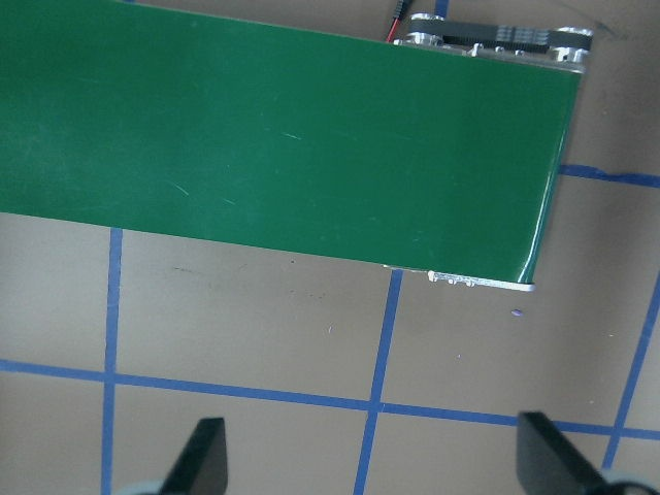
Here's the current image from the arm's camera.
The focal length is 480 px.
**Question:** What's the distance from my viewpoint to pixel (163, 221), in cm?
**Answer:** 33.7 centimetres.

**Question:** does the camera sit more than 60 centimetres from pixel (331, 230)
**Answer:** No.

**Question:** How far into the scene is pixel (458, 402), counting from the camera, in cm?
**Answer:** 44.9 centimetres.

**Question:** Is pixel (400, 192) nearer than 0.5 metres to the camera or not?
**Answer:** Yes.

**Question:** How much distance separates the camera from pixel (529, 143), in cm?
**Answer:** 33.1 centimetres.

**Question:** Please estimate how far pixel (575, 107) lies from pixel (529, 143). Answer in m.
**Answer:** 0.099 metres.

